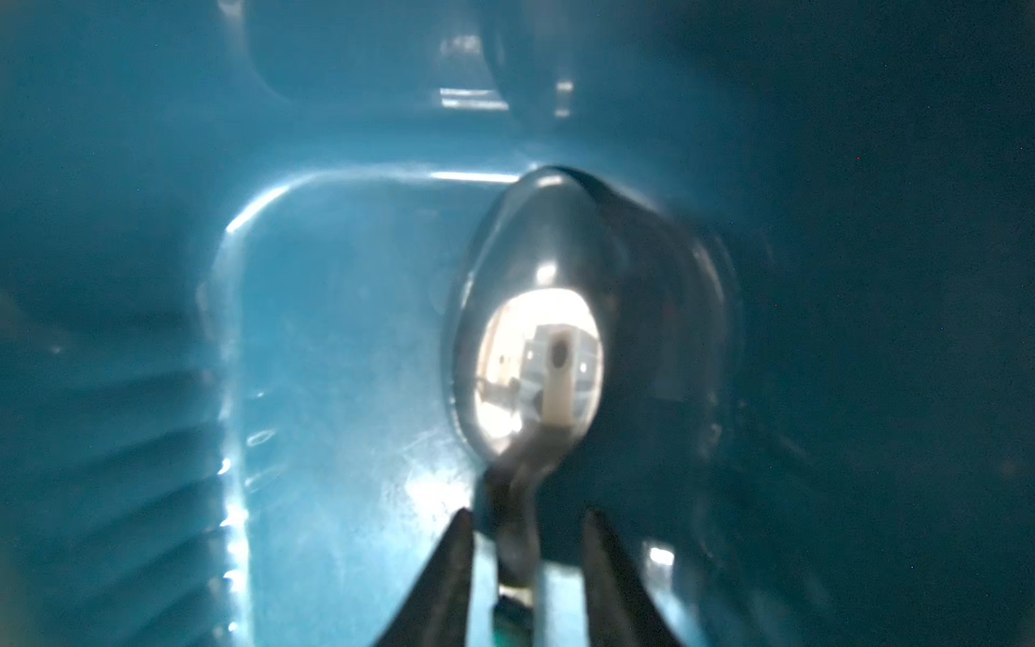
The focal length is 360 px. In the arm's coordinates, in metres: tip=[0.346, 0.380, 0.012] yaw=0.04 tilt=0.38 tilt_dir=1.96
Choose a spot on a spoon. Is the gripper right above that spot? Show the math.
Spoon: pixel (533, 336)
Where the gripper would land: (519, 528)
Gap right in the image ~ 0.005 m
Gap up in the image ~ 0.051 m
Image right, in the arm's axes = (cos(yaw), sin(yaw)) = (cos(0.04), sin(0.04)) = (0.999, 0.040)
Image up, in the arm's axes = (-sin(yaw), cos(yaw)) = (-0.040, 0.999)
Move = gap right * image right + gap up * image up = 0.005 * (0.999, 0.040) + 0.051 * (-0.040, 0.999) = (0.003, 0.051) m
Target = tip + move = (0.346, 0.380) + (0.003, 0.051) = (0.349, 0.431) m
Distance to move = sqrt(0.003**2 + 0.051**2) = 0.051 m
Lined up (within 0.02 m)? 0.051 >= 0.02, so no
